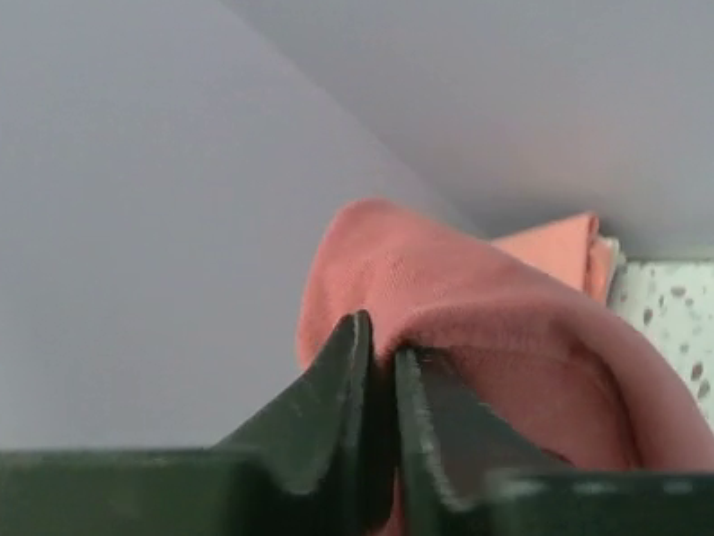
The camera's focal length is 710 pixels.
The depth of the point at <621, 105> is 65.9cm.
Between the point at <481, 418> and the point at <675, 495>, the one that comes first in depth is the point at <675, 495>.
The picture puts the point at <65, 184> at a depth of 79.7cm.
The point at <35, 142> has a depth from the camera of 78.1cm.
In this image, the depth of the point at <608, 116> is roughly 68.6cm.
